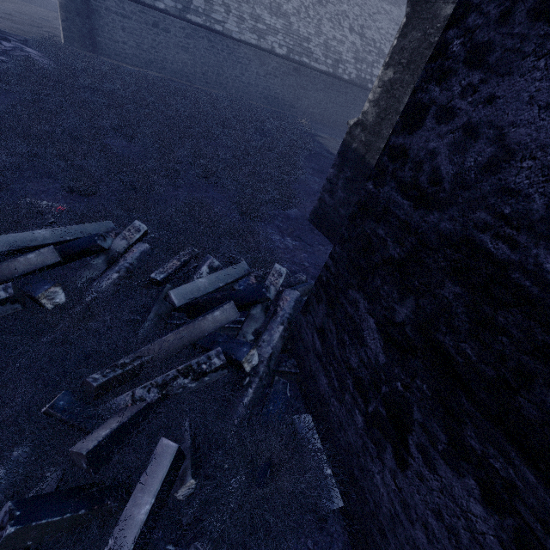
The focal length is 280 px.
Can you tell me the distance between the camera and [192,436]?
7.12 feet

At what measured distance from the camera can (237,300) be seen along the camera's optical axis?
10.4ft

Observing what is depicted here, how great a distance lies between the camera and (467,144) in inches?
58.2

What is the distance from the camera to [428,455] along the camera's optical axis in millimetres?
1590

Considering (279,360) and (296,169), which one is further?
(296,169)

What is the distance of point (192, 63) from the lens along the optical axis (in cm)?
1627

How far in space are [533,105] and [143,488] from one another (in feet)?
9.90

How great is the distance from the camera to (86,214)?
397 centimetres

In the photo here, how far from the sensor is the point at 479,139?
4.65 ft

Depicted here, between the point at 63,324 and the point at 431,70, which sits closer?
the point at 431,70

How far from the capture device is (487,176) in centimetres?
137

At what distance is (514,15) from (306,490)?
3.17m

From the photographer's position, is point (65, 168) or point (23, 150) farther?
point (65, 168)

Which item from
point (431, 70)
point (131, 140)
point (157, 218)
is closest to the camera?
point (431, 70)

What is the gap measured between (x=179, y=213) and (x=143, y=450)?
3598 millimetres

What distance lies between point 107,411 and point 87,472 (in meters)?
0.39

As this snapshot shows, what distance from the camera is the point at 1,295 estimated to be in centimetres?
235

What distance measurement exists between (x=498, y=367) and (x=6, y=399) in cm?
322

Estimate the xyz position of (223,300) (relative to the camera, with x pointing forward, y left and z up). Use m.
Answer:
(3.24, 0.61, -0.30)

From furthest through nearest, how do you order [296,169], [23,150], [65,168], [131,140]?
[296,169]
[131,140]
[65,168]
[23,150]

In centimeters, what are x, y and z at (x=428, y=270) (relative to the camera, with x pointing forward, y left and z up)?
(165, -92, 3)

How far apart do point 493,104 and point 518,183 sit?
1.48 feet

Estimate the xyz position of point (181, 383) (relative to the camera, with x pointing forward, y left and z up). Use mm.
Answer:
(2295, 778, -907)
